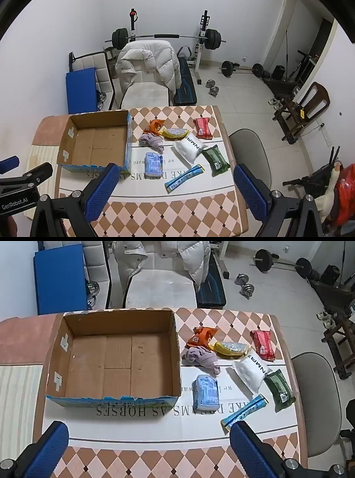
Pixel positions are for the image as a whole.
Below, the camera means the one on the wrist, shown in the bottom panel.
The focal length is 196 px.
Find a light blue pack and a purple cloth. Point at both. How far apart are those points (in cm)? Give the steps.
Light blue pack: pixel (207, 393), depth: about 49.6 cm
Purple cloth: pixel (200, 357), depth: about 54.3 cm
Difference across the image: about 9.6 cm
Depth difference = 54.3 - 49.6 = 4.7 cm
Distance = sqrt(difference across the image^2 + depth difference^2) = sqrt(9.6^2 + 4.7^2) = 10.7 cm
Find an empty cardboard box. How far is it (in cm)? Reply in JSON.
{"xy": [115, 359], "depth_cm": 57.0}
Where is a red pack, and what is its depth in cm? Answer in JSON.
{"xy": [262, 341], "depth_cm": 57.5}
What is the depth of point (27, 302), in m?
0.862
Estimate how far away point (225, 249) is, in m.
1.710
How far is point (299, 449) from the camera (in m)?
0.445
